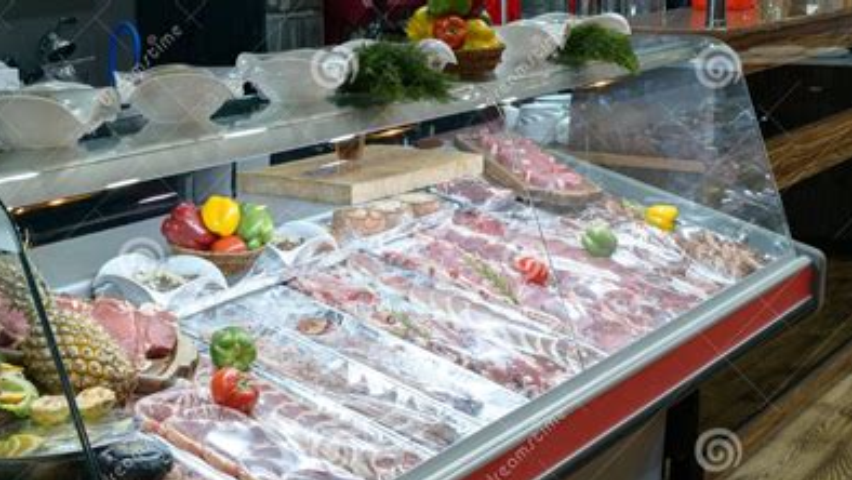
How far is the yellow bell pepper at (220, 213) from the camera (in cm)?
325.4
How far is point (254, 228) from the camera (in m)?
3.316
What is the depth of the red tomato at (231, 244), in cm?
323.9
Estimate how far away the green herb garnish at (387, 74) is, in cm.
319.7
